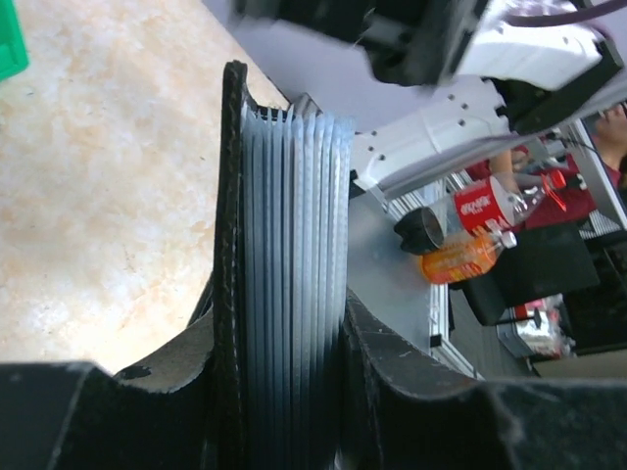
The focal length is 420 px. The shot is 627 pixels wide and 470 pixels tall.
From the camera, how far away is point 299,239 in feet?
0.296

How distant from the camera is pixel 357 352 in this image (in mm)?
87

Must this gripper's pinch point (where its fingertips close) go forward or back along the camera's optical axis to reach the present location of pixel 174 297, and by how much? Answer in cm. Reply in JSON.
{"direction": "forward", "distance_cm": 32.0}

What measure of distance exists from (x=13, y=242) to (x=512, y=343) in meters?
3.906

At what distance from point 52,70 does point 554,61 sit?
501 mm

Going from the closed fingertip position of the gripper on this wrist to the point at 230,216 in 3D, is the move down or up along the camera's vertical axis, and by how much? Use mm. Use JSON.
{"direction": "up", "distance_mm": 23}

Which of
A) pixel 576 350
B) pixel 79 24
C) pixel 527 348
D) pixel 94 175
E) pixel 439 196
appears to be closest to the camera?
pixel 94 175

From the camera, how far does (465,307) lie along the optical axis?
3.205 metres

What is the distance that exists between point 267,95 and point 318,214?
0.715m

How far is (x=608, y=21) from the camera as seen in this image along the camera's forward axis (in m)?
0.676

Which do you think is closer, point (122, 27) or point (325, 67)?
point (122, 27)

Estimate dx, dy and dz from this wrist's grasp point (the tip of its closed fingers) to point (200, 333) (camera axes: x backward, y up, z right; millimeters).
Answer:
(54, -3, -18)

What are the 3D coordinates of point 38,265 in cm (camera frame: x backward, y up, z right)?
(-36.7, -2.8, -24.8)

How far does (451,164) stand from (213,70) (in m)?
0.520

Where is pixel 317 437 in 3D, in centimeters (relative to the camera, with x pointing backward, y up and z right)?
(-9.4, -4.5, 0.1)

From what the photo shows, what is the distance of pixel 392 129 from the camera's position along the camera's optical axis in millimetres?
534

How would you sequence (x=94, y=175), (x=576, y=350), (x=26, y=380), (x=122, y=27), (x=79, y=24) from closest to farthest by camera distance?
(x=26, y=380), (x=94, y=175), (x=79, y=24), (x=122, y=27), (x=576, y=350)

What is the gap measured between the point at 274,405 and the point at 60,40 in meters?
0.530

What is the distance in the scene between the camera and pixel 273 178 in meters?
0.088

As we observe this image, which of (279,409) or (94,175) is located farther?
(94,175)

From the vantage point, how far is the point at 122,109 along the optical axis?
499 millimetres

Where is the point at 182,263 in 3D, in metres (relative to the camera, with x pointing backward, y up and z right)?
(-0.492, -0.034, -0.155)

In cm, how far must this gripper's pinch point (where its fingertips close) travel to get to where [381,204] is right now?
83.4

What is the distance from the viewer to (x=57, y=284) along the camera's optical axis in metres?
0.375

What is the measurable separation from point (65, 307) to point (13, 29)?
254 millimetres

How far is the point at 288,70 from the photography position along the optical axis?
0.837 metres

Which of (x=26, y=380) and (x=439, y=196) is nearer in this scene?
(x=26, y=380)
